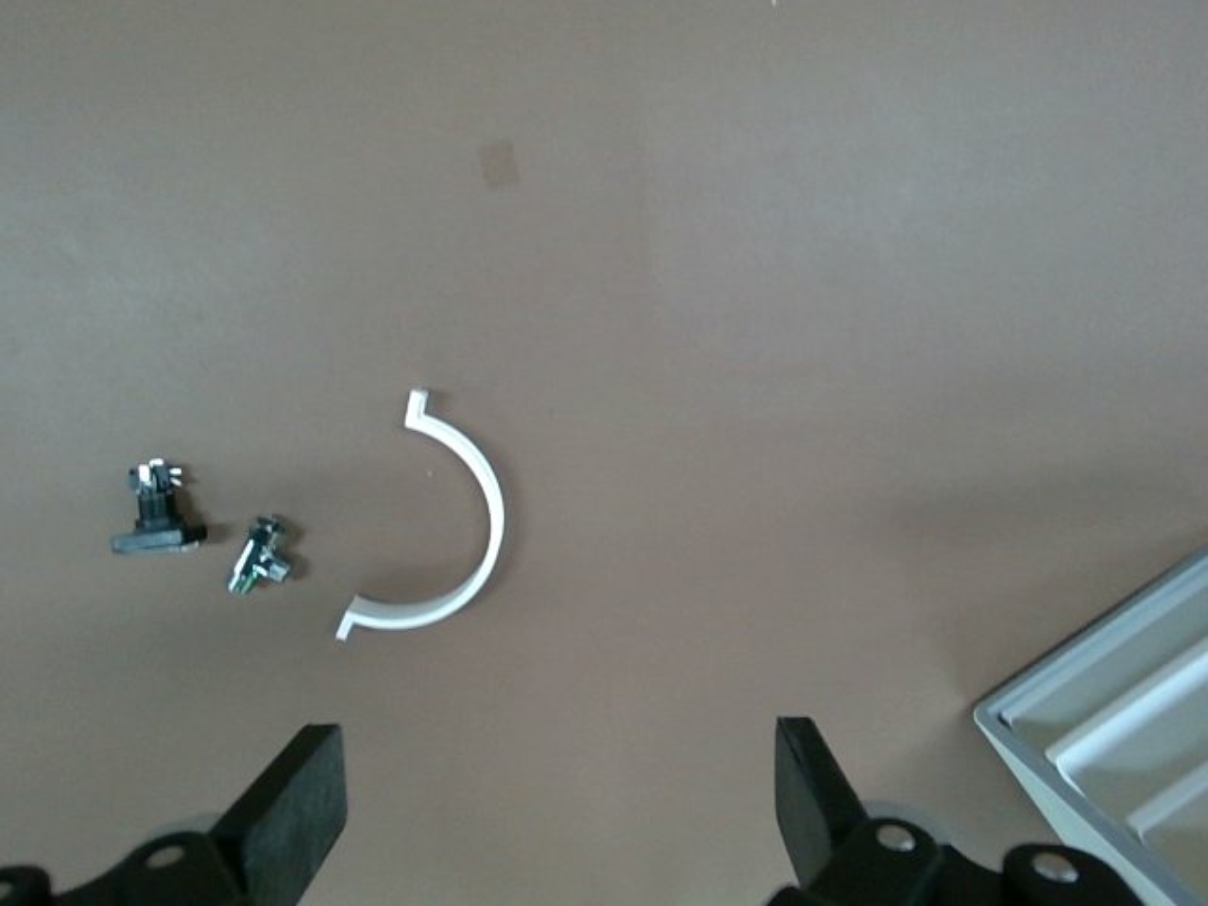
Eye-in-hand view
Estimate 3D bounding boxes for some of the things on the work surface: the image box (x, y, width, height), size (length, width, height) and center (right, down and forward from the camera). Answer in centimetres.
- small metal connector: [228, 515, 65, 80], [6.1, 3.6, 1.8], [-24.9, 7.8, 53.9] cm
- white curved plastic part: [336, 389, 168, 251], [18.7, 9.7, 1.9], [-12.4, 5.8, 54.0] cm

